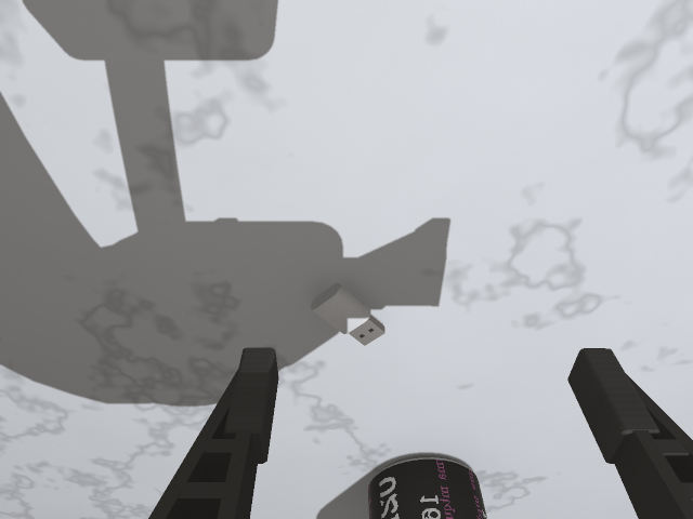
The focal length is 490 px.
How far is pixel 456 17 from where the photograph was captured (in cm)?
14.2

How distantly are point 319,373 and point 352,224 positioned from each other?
87mm

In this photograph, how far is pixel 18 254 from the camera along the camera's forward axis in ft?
0.63

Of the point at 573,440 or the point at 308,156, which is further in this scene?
the point at 573,440

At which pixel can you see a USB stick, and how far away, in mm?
(348, 314), 202 mm

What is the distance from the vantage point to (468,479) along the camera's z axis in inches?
10.66

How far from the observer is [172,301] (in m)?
0.21

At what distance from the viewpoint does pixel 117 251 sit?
0.626 ft

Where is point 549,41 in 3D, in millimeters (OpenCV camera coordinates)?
(61, -65, 146)

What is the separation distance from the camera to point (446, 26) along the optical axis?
0.470 feet

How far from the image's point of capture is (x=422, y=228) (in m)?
0.19

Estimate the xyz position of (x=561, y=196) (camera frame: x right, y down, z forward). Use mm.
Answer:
(78, -23, 178)

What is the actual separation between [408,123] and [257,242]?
7.3cm

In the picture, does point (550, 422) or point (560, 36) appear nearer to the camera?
point (560, 36)

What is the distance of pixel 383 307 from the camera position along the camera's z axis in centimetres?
21.0

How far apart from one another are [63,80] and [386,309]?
144 millimetres

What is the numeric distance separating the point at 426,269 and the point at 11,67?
15.7cm
